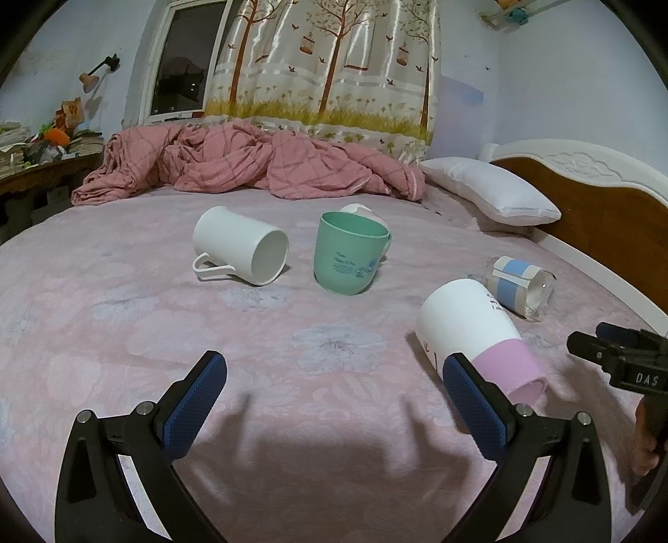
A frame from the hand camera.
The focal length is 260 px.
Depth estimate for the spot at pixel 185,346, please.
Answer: 18.4 centimetres
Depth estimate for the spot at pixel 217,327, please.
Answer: 21.7 centimetres
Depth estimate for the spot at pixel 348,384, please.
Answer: 17.9 centimetres
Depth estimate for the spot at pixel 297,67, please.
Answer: 93.4 centimetres
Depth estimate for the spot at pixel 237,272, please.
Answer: 28.8 centimetres
